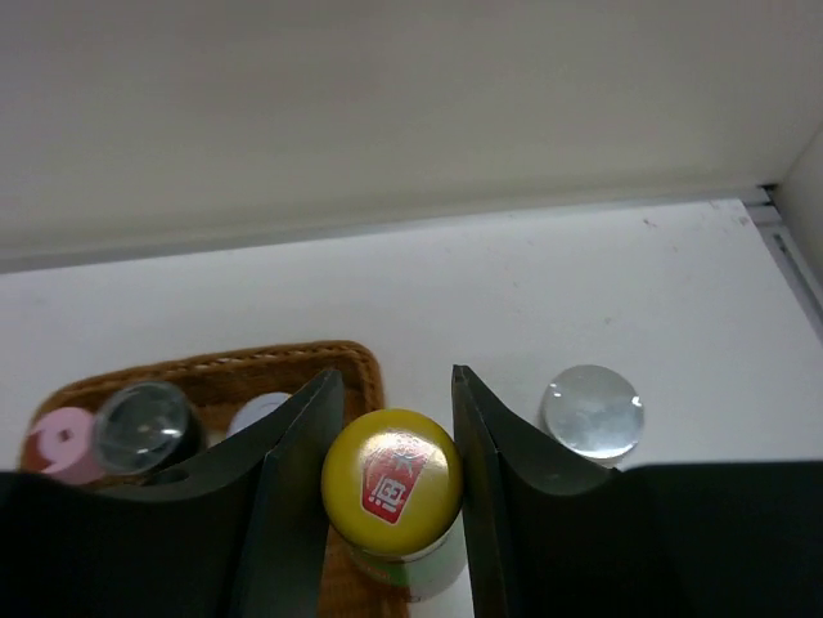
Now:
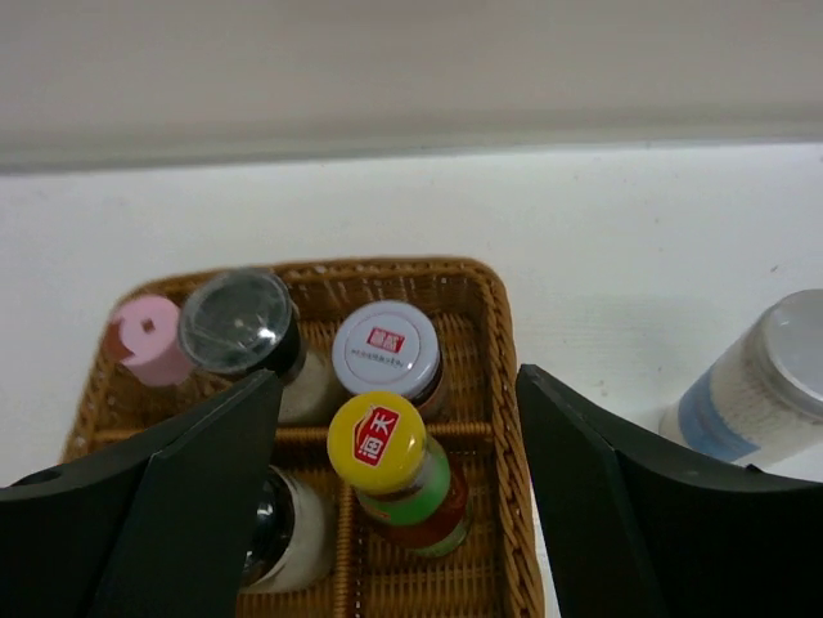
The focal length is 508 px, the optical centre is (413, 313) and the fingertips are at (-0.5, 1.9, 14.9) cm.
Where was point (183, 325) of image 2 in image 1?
[96, 433]
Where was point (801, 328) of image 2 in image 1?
[570, 399]
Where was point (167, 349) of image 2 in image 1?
[83, 456]
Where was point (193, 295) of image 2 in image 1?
[103, 406]
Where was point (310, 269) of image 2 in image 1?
[214, 361]
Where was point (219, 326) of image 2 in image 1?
[126, 434]
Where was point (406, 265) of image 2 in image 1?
[297, 351]
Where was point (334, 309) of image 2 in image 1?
[241, 391]
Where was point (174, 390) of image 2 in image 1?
[93, 488]
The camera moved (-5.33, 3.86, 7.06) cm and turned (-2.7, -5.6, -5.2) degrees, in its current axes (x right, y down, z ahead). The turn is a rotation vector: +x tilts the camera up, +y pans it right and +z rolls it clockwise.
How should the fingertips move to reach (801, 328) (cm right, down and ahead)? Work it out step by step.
Match in image 1: (570, 399)
Lens distortion: small
Without the rotation = (570, 399) rotated by (2.7, 5.6, 5.2) degrees = (617, 394)
Parallax in x = 617 - 801 = -184 px
Pixels from centre = 617 - 413 = 204 px
Depth = (focal length * move right - pixels from centre * move ahead) / parallax = (508 * (-5.33) - 204 * 7.06) / (-184) = (-2707.64 - 1440.24) / (-184) = -4147.88 / (-184) = 22.5 cm
Right of the camera: about 17.4 cm
Down from the camera: about 0.7 cm
Offset = (right, down, depth) - fingertips = (17.4, 0.7, 22.5) - (-0.5, 1.9, 14.9) = (17.9, -1.2, 7.6) cm
Would the fingertips close on that exact spot? no
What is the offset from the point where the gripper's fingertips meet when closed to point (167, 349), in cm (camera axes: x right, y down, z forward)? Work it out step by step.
Match in image 1: (83, 456)
Lens distortion: small
Without the rotation = (83, 456) rotated by (2.7, 5.6, 5.2) degrees = (143, 397)
Parallax in y = 397 - 349 = 48 px
Pixels from centre = 397 - 313 = 84 px
Depth = (focal length * move down - pixels from centre * move ahead) / parallax = (508 * 3.86 - 84 * 7.06) / 48 = (1960.88 - 593.04) / 48 = 1367.84 / 48 = 28.5 cm
Right of the camera = (x - centre x) * depth / focal length = (167 - 413) * 28.5 / 508 = -13.8 cm
Down from the camera = (y - centre y) * depth / focal length = (349 - 313) * 28.5 / 508 = 2.0 cm
Offset = (right, down, depth) - fingertips = (-13.8, 2.0, 28.5) - (-0.5, 1.9, 14.9) = (-13.3, 0.1, 13.6) cm
Would the fingertips close on that exact spot? no
